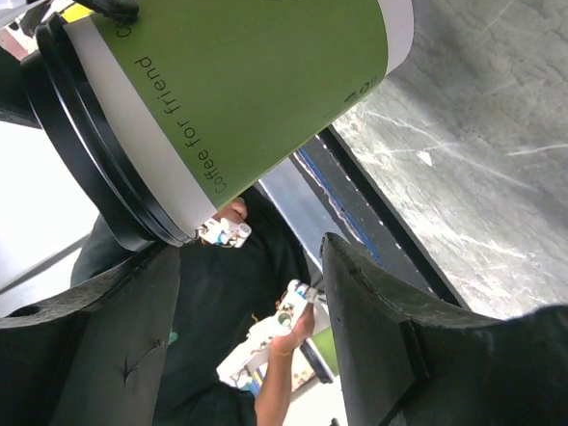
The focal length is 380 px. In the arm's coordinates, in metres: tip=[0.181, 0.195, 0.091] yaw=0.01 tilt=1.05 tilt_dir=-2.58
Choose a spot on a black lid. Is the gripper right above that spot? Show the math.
Black lid: at (67, 110)
Where the gripper would land: (429, 122)
Offset right in the picture ≈ -0.050 m
Offset up in the picture ≈ 0.056 m
Picture right, in the arm's axes = (cos(yaw), sin(yaw)) = (cos(0.01), sin(0.01)) = (1.000, 0.010)
Picture up, in the arm's axes = (-sin(yaw), cos(yaw)) = (-0.010, 1.000)
Move = offset right × picture right + offset up × picture up = -0.050 × (1.000, 0.010) + 0.056 × (-0.010, 1.000) = (-0.051, 0.056) m
Goal = tip + move = (0.181, 0.195) + (-0.051, 0.056) = (0.130, 0.251) m
Distance to move = √((-0.051)² + 0.056²) = 0.076 m
Lined up (within 0.02 m)? 0.076 ≥ 0.02, so no
